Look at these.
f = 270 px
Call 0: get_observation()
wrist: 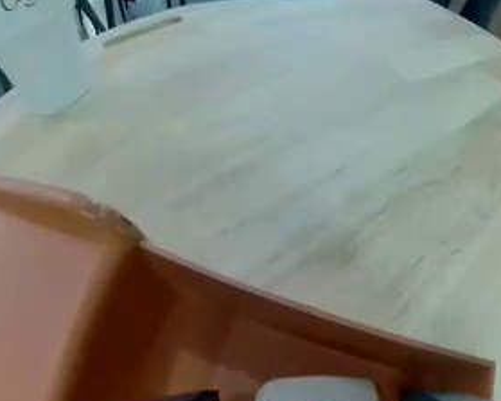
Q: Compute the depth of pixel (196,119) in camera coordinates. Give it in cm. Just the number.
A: 23.2
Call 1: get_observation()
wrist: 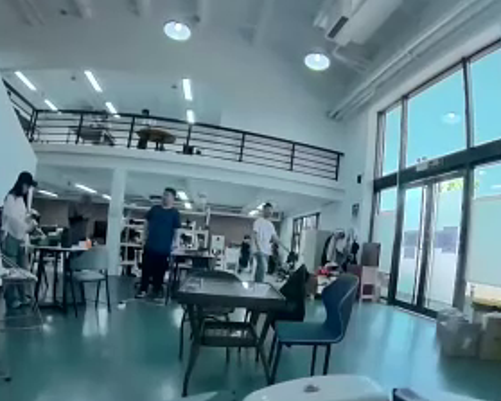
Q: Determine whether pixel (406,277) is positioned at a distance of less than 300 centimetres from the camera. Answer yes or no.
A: no
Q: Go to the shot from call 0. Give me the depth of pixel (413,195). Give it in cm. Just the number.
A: 17.3
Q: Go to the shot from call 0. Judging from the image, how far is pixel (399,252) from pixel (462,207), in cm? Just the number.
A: 7.4
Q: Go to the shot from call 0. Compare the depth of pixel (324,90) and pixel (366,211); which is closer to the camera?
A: pixel (366,211)
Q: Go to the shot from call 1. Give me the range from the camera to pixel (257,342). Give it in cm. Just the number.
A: 153.3
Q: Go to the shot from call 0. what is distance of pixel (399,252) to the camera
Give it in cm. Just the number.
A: 14.7
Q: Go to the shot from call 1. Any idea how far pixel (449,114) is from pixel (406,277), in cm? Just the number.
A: 292.3
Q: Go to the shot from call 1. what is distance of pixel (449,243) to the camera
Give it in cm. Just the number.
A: 335.5
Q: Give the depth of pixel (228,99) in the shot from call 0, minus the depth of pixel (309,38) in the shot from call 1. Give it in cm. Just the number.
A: -519.9
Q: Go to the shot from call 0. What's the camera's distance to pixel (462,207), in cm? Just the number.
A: 16.5
